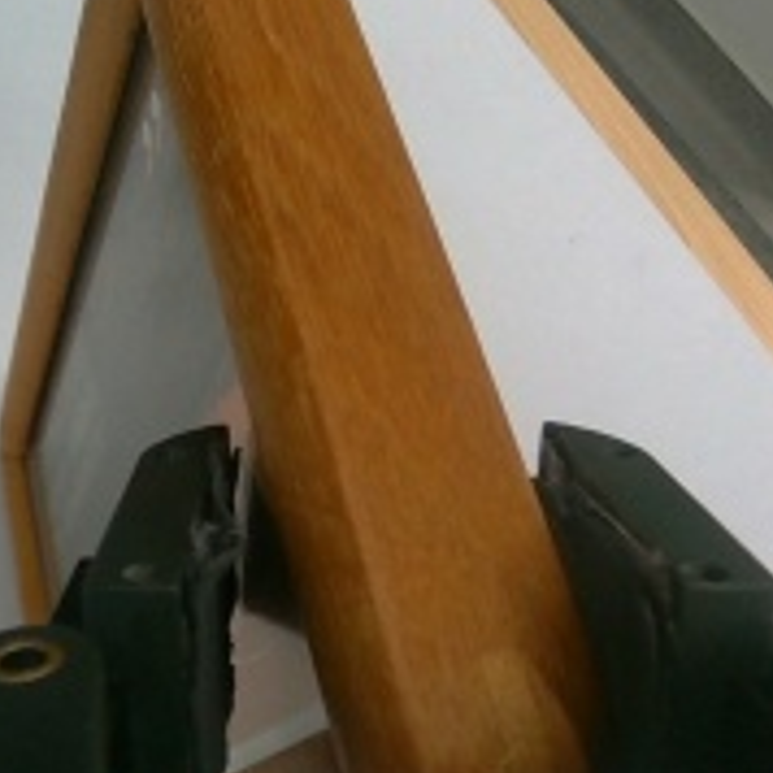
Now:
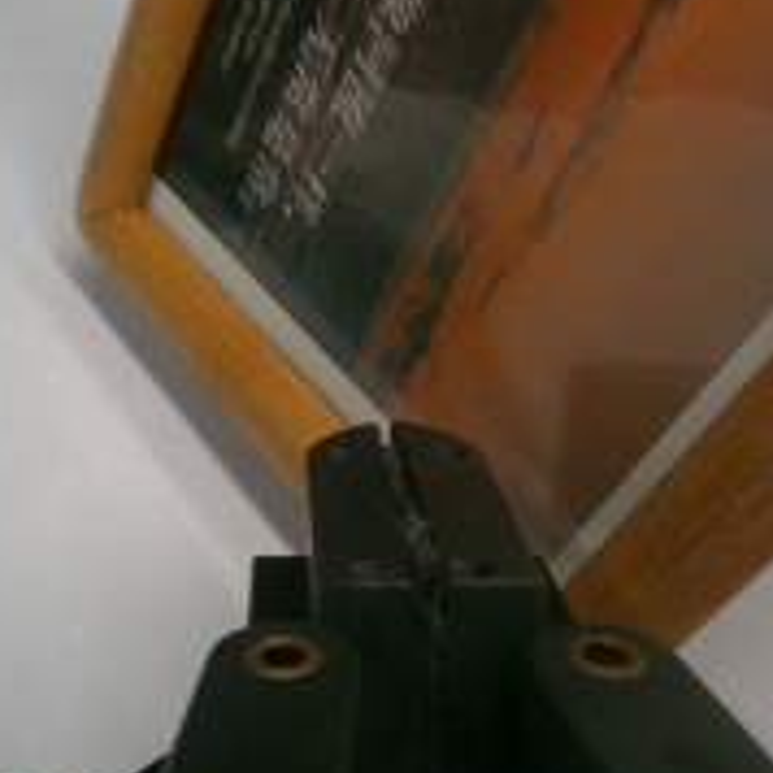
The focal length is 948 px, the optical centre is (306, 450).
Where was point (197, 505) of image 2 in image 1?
hidden
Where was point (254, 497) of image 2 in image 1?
hidden
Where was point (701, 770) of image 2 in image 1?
on the gripper
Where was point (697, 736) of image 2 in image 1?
on the gripper
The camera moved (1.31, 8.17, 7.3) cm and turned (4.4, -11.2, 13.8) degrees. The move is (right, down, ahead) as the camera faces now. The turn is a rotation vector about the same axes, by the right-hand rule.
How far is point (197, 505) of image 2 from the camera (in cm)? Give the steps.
Match in image 1: hidden, so can't triangulate
Estimated depth ≈ 15.2 cm
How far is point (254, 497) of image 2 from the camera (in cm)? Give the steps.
Match in image 1: hidden, so can't triangulate
Estimated depth ≈ 15.4 cm
